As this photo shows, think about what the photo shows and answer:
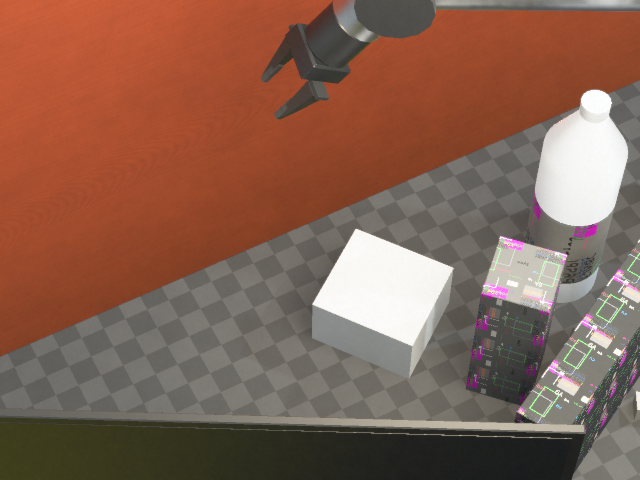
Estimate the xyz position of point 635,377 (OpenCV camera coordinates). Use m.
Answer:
(0.346, 0.151, 1.826)

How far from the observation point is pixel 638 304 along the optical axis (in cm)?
167.3

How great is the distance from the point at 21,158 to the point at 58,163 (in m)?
0.060

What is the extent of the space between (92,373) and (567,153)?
0.577 meters

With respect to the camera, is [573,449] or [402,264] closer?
[573,449]

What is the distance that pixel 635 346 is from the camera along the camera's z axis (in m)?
1.703

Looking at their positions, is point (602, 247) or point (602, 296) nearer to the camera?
point (602, 296)

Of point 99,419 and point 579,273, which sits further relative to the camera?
point 579,273

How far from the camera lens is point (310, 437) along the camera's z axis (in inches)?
51.31

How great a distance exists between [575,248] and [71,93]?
66.2 centimetres

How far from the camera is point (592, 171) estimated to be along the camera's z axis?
1.707m

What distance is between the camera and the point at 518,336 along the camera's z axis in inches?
67.65

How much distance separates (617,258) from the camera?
6.367 feet

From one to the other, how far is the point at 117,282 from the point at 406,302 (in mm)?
726

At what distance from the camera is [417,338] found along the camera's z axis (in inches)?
70.89

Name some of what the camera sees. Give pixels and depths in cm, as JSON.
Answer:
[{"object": "box", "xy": [381, 303], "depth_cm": 181.8}]

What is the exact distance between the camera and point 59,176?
2174mm

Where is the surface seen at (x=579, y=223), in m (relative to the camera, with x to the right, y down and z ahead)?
(0.276, -0.018, 1.774)
